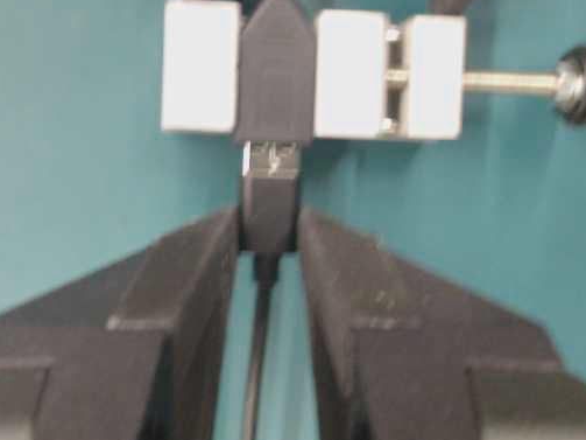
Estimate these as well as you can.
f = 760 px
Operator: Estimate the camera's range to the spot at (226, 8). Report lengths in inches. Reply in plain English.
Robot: The spot at (226, 8) sits 7.0 in from the camera.
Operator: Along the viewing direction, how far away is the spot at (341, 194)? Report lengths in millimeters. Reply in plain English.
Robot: In camera coordinates, the spot at (341, 194) has a depth of 203 mm.
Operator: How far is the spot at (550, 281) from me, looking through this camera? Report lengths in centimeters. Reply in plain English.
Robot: The spot at (550, 281) is at a depth of 21.7 cm.
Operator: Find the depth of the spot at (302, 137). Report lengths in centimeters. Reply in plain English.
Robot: From the lens, the spot at (302, 137) is about 18.1 cm away.
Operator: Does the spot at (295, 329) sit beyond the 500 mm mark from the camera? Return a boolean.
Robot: False
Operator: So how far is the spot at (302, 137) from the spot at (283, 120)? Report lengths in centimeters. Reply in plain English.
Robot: distance from the spot at (302, 137) to the spot at (283, 120) is roughly 0.6 cm
